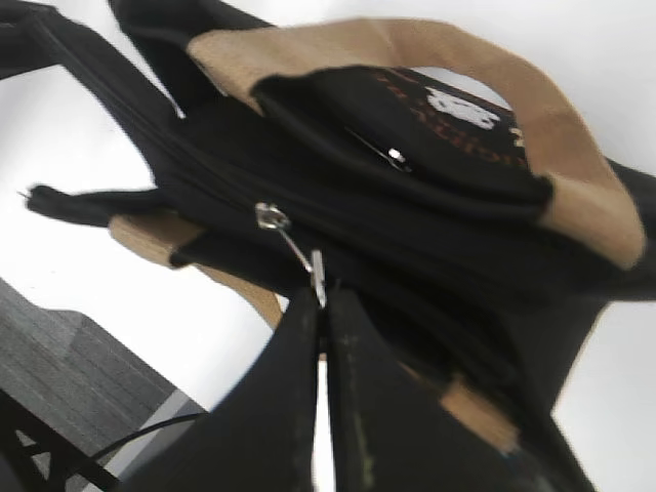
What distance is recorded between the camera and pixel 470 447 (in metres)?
0.063

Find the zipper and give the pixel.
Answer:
[272,217]

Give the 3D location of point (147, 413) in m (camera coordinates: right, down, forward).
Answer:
(-0.492, 0.500, 1.361)

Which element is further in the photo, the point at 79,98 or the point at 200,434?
the point at 79,98

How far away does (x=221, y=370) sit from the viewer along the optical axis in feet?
1.270

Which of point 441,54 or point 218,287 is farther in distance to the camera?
point 218,287

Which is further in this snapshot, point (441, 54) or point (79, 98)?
point (79, 98)

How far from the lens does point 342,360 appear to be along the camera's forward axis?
87 mm

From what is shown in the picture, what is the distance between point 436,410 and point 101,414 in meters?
1.571

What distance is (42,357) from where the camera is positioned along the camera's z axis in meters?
1.468

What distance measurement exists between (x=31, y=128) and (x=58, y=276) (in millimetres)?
129

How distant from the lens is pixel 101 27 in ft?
1.326

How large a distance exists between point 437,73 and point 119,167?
25.9 cm

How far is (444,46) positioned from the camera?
0.285m

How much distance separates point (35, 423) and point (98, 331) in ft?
3.219

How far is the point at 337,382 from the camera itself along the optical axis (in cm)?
8.6

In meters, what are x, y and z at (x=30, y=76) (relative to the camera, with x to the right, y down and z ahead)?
(-0.257, -0.130, 0.435)

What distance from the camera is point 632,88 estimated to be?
11.50 inches
